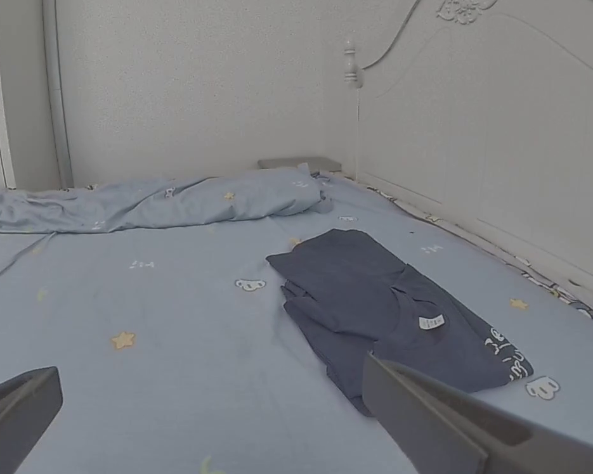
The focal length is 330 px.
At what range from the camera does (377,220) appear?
89.6 centimetres

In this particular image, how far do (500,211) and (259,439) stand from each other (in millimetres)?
691

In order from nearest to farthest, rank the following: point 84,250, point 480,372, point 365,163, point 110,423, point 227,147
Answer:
point 110,423
point 480,372
point 84,250
point 365,163
point 227,147

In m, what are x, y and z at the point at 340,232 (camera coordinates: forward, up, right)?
(0.724, 0.010, 0.094)

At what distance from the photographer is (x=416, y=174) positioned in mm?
1007

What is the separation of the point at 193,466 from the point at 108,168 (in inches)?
72.16

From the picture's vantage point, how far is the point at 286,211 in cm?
91.8

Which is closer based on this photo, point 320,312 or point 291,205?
point 320,312

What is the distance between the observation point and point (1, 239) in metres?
0.652

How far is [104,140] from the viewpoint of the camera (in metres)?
1.596

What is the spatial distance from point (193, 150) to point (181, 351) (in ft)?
5.162

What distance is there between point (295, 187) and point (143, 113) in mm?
1177

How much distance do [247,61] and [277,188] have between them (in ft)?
3.640

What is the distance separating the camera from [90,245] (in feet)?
2.189

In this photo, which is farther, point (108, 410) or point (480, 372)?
point (480, 372)

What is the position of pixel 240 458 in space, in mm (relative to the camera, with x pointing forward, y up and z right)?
(264, -199, -39)

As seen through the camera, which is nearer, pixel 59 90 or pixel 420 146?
pixel 420 146

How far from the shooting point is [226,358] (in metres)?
0.387

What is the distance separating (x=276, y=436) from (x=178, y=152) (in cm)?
172.2

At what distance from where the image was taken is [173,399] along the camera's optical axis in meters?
0.316

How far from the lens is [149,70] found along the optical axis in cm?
153.3

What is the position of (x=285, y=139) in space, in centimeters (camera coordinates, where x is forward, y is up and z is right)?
(188.4, 56.3, -5.4)

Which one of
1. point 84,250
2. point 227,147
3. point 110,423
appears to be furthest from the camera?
point 227,147
